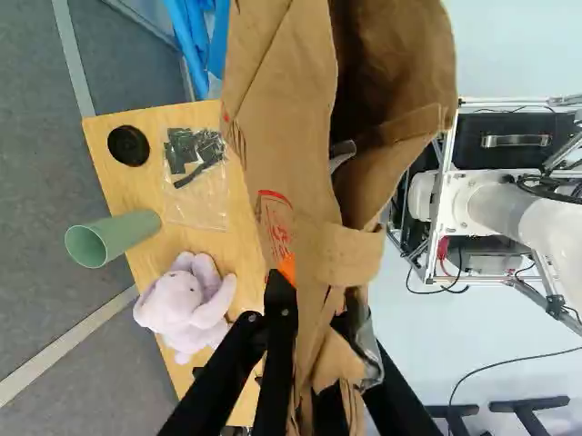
1. Could you tell me whether the green cup at (94, 244) would fit into a gap 10 cm wide? Answer yes or no.
yes
2. What's the distance from my viewpoint to the green cup at (94, 244)? Give it in cm. No need to be exact.
45 cm
